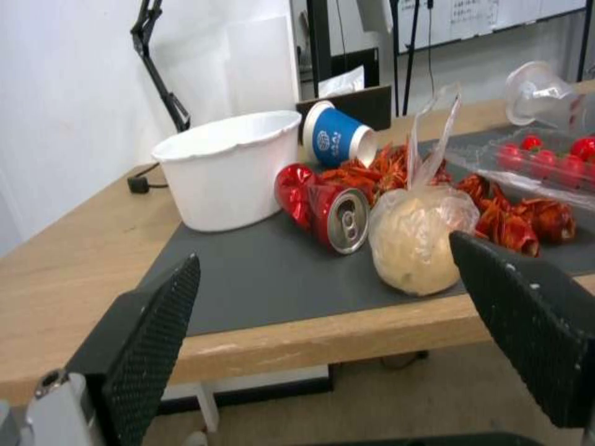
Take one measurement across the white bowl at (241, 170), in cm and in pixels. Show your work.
Actual span ≈ 17.8 cm
Edge pixels: (170, 187), (297, 158)
Apparent span = √((297 − 170)² + (187 − 158)²) = 130 px
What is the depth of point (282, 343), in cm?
23.4
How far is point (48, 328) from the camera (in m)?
0.32
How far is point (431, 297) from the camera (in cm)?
24.5
